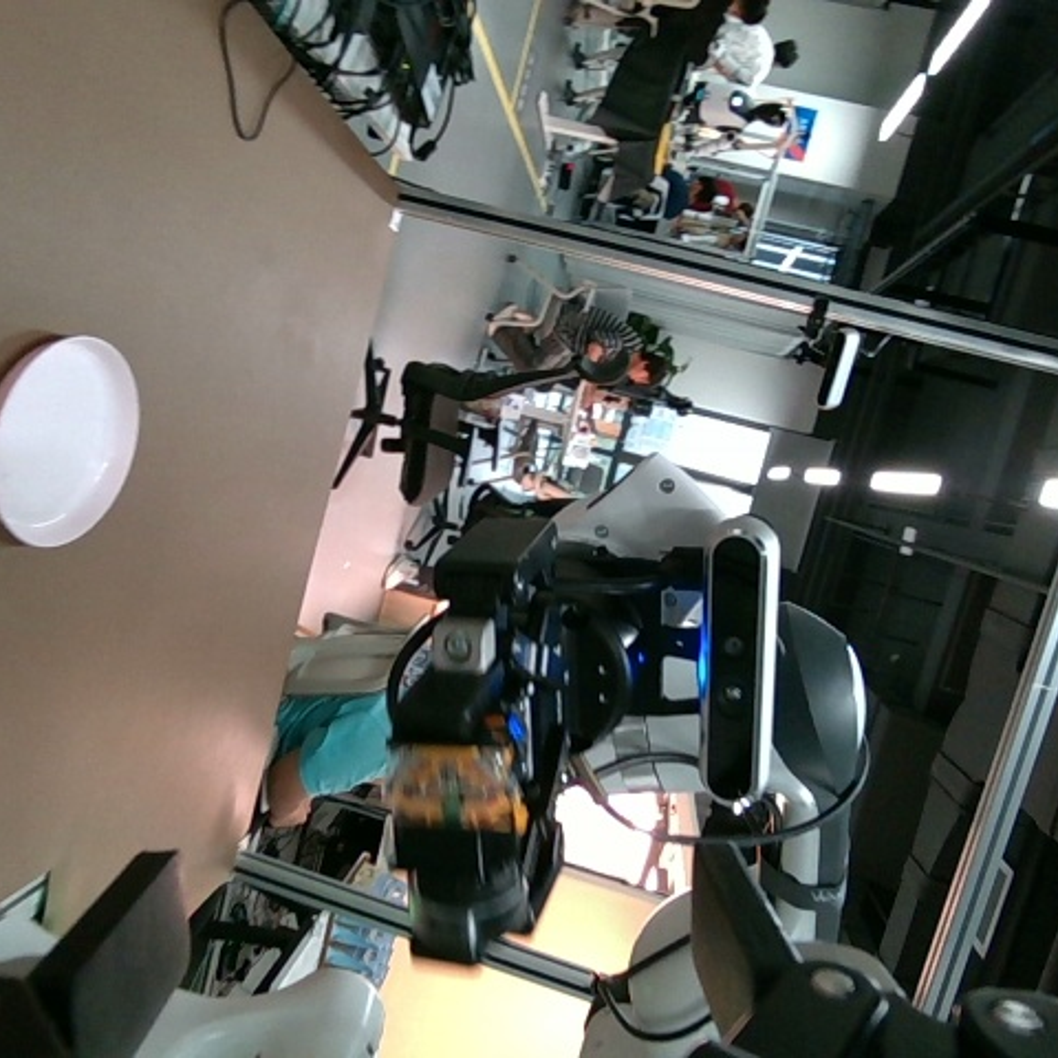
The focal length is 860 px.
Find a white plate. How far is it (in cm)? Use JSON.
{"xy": [62, 417], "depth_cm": 73.0}
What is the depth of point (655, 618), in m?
0.387
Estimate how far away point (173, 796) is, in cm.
117.5
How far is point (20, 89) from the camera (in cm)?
59.6
